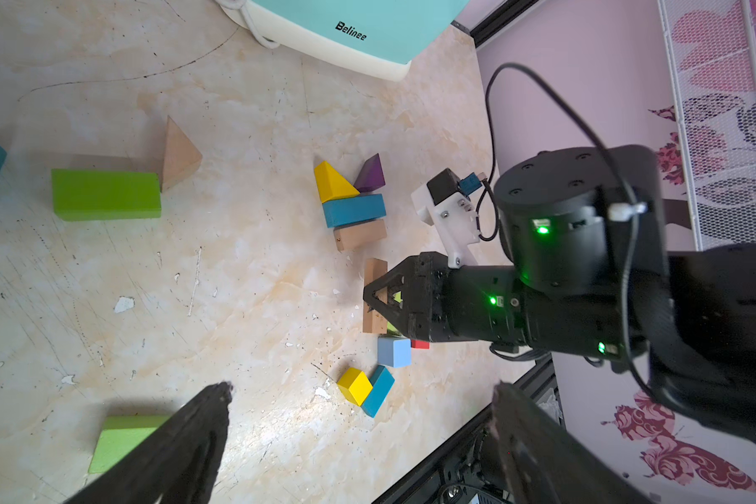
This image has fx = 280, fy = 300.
If a banner gradually covered the image from the top down, which of the yellow cube near (353, 383) or the tan block near (360, 235) would be hidden first?
the tan block
Starting a slow downward pan at the top of the picture, which would a viewer see before the other: the yellow cube near (353, 383) or the yellow wedge near (333, 182)?
the yellow wedge
